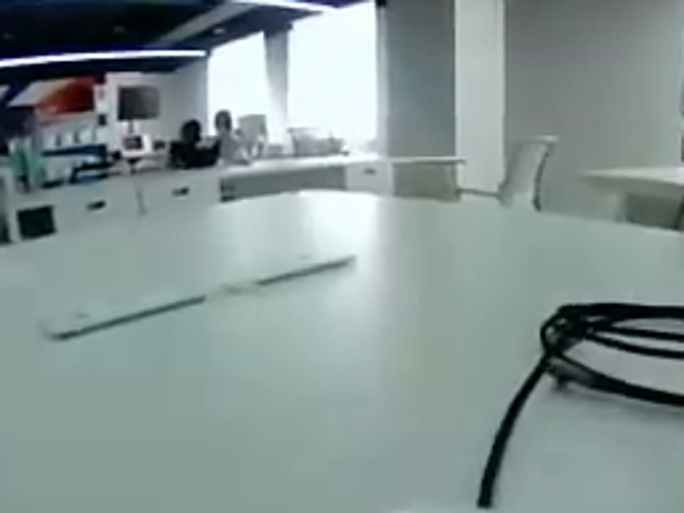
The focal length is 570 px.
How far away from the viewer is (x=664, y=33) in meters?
4.037

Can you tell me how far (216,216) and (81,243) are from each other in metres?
0.248

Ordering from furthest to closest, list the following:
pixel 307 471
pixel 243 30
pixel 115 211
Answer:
pixel 243 30
pixel 115 211
pixel 307 471

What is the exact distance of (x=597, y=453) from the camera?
0.657 ft

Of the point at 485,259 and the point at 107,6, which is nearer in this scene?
the point at 485,259

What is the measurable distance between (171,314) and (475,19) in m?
4.418

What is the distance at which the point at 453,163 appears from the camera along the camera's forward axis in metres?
3.998

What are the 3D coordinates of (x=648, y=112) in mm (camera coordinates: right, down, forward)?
(2540, -1312, 4256)

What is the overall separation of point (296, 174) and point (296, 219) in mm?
2334

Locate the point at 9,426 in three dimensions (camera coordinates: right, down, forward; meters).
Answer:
(-0.175, 0.079, 0.249)

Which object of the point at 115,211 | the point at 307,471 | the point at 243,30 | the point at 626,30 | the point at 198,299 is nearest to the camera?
the point at 307,471

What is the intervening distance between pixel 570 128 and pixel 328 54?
2.713 meters

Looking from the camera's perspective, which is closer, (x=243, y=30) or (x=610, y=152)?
(x=610, y=152)

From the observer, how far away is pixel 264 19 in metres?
6.319

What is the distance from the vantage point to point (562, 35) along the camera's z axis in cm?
469.3

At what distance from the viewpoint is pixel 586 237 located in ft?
2.197

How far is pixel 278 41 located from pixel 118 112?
240.1cm

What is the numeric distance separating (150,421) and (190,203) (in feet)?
7.409

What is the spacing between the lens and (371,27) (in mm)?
5558

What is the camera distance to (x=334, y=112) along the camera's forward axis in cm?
596.6

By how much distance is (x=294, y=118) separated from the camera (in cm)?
637.0

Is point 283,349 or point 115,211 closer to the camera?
point 283,349

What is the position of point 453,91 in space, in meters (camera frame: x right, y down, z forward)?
(0.814, -1.273, 4.165)
